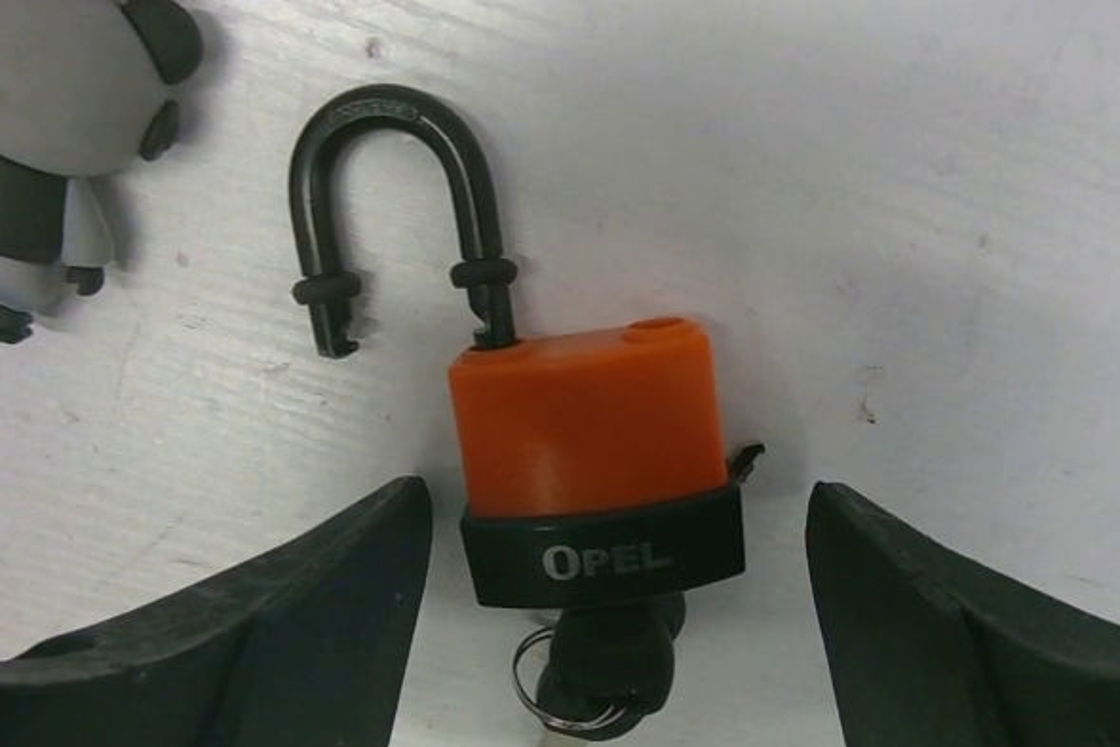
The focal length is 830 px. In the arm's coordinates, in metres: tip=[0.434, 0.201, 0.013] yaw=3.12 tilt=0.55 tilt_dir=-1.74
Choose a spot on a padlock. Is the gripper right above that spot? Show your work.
Padlock: pixel (601, 481)
Where the gripper would land: (616, 495)
Error right in the image ~ -0.003 m
Error up in the image ~ 0.011 m
Image right, in the arm's axes = (cos(yaw), sin(yaw)) = (cos(3.12), sin(3.12)) = (-1.000, 0.022)
Image up, in the arm's axes = (-sin(yaw), cos(yaw)) = (-0.022, -1.000)
Move = error right * image right + error up * image up = -0.003 * (-1.000, 0.022) + 0.011 * (-0.022, -1.000) = (0.003, -0.011) m
Target = tip + move = (0.434, 0.201) + (0.003, -0.011) = (0.437, 0.190) m
Distance to move = sqrt(0.003**2 + (-0.011)**2) = 0.011 m
Lined up (within 0.02 m)? 0.011 < 0.02, so yes
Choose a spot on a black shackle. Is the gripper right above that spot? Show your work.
Black shackle: pixel (373, 109)
Where the gripper would land: (616, 495)
Error right in the image ~ -0.036 m
Error up in the image ~ 0.066 m
Image right, in the arm's axes = (cos(yaw), sin(yaw)) = (cos(3.12), sin(3.12)) = (-1.000, 0.022)
Image up, in the arm's axes = (-sin(yaw), cos(yaw)) = (-0.022, -1.000)
Move = error right * image right + error up * image up = -0.036 * (-1.000, 0.022) + 0.066 * (-0.022, -1.000) = (0.035, -0.067) m
Target = tip + move = (0.434, 0.201) + (0.035, -0.067) = (0.469, 0.134) m
Distance to move = sqrt(0.035**2 + (-0.067)**2) = 0.076 m
Lined up (within 0.02 m)? 0.076 >= 0.02, so no
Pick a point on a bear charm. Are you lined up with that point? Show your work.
Bear charm: pixel (65, 61)
Where the gripper would land: (616, 495)
Error right in the image ~ -0.074 m
Error up in the image ~ 0.072 m
Image right, in the arm's axes = (cos(yaw), sin(yaw)) = (cos(3.12), sin(3.12)) = (-1.000, 0.022)
Image up, in the arm's axes = (-sin(yaw), cos(yaw)) = (-0.022, -1.000)
Move = error right * image right + error up * image up = -0.074 * (-1.000, 0.022) + 0.072 * (-0.022, -1.000) = (0.072, -0.074) m
Target = tip + move = (0.434, 0.201) + (0.072, -0.074) = (0.506, 0.127) m
Distance to move = sqrt(0.072**2 + (-0.074)**2) = 0.103 m
Lined up (within 0.02 m)? 0.103 >= 0.02, so no
